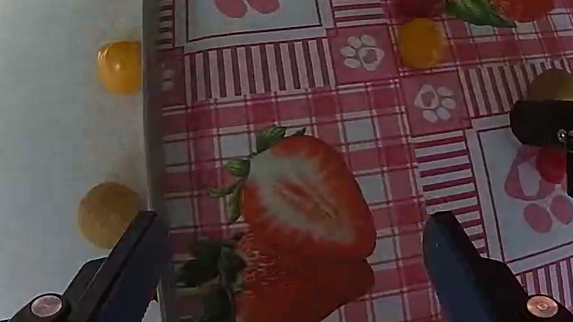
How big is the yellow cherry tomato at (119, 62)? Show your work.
Physical size ≈ 2.2 cm
Endpoints: (119, 41), (119, 93)
Size in pixels = 93 - 41 = 52 px
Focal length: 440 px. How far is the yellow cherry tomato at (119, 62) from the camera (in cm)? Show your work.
Distance = focal length * physical size / size in pixels = 440 * 2.2 / 52 = 18.6 cm
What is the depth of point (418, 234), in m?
0.174
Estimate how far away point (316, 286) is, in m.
0.167
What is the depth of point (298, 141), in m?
0.187
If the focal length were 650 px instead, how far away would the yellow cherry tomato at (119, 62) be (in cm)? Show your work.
Distance = focal length * physical size / size in pixels = 650 * 2.2 / 52 = 27.5 cm
